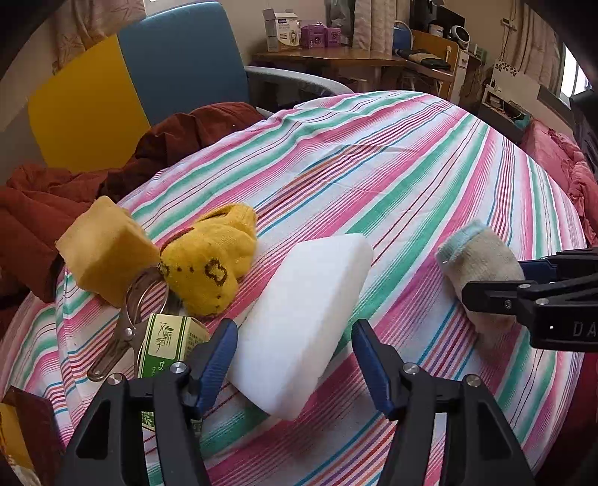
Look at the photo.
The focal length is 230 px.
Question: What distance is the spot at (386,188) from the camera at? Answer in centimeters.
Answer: about 20.1 cm

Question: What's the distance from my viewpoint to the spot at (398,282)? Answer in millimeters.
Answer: about 150 mm

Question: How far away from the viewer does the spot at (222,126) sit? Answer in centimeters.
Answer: about 31.1 cm

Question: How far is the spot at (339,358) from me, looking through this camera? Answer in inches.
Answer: about 5.0 in

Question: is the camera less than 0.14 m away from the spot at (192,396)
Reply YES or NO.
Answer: YES

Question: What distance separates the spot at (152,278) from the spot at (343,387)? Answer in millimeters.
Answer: about 153 mm

